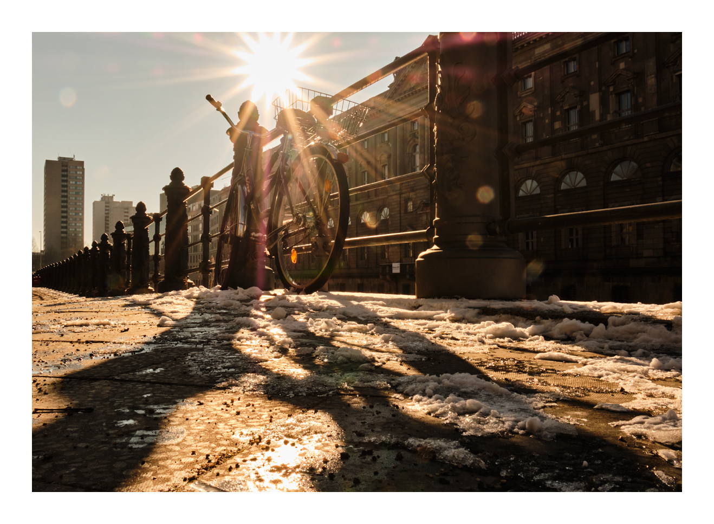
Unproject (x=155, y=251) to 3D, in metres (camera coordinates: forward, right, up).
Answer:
(7.72, -3.30, 0.17)

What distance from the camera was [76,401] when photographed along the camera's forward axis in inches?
44.6

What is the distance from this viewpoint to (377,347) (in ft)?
6.22

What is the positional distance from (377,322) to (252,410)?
5.46 feet

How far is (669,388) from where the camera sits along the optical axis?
1.25 meters

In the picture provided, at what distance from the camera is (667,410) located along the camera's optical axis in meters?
1.04

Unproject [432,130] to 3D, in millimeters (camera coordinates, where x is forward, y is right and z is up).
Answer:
(3955, 633, 1098)

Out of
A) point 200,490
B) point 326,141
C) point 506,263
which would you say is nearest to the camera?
point 200,490

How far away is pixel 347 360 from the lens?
165cm

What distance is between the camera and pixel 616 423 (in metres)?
0.97

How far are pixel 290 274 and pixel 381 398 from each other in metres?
3.72

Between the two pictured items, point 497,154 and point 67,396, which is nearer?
point 67,396

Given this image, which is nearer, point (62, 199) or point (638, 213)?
point (638, 213)

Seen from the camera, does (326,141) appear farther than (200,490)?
Yes

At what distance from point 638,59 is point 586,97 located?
9.04 feet

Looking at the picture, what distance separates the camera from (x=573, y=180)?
24359 mm

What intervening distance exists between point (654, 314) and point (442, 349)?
1125 mm

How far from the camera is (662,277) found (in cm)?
2039

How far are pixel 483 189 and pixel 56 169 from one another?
23.9m

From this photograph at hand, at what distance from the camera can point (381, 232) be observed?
3231 cm

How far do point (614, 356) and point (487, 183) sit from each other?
1.95m

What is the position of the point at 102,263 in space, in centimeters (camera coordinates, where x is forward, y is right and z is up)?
(977, -527, -2)

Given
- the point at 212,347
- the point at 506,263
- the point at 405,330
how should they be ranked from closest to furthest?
1. the point at 212,347
2. the point at 405,330
3. the point at 506,263
